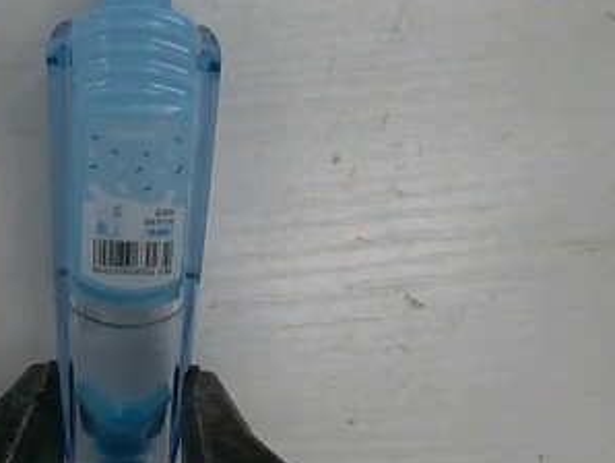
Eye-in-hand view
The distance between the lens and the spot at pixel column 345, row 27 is 15.4 cm.
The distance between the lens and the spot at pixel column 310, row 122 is 15.6 cm.
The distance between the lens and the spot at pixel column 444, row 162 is 16.4 cm.
